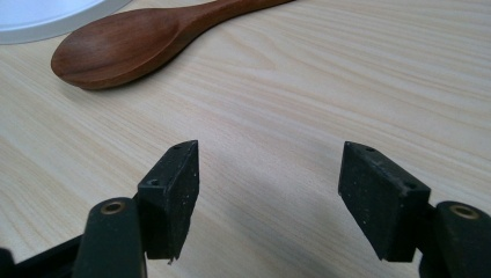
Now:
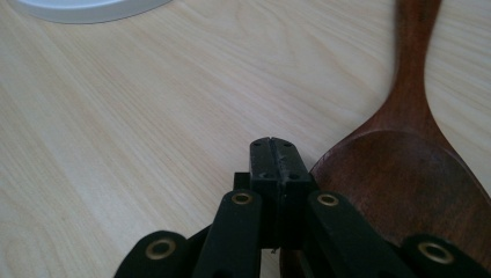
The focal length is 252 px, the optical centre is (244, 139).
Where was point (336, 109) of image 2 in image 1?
[233, 70]
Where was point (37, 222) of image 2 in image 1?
out of view
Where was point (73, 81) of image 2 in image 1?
[18, 85]
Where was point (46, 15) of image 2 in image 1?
out of view
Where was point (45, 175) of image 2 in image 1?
out of view
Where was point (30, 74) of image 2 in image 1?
out of view
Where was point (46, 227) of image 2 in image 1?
out of view
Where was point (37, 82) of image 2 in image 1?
out of view
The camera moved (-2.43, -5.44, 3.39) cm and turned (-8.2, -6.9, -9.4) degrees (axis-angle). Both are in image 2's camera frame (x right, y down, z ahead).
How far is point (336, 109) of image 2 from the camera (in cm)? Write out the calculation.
In image 1: (233, 70)
Lens distortion: small
With the camera's turn undone = (233, 70) rotated by (8.2, 6.9, 9.4) degrees = (279, 31)
Shift in y = 31 − 109 = -78 px
Pixels from centre = 31 − 139 = -108 px
Depth = (focal length × move down − pixels from centre × move ahead) ÷ shift = (252 × (-5.44) − (-108) × 3.39) ÷ (-78) = (-1370.88 − (-366.12)) ÷ (-78) = -1004.76 ÷ (-78) = 12.9 cm
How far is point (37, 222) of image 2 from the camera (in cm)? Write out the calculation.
In image 1: out of view, so can't triangulate
Depth by eye ≈ 12.1 cm
